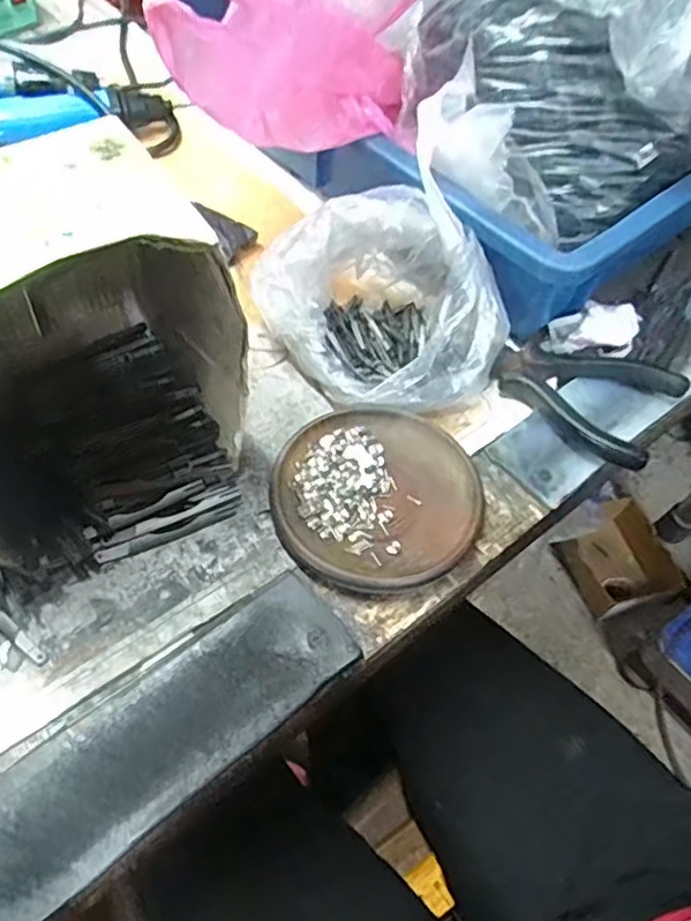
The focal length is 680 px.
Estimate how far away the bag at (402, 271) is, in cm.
40.6
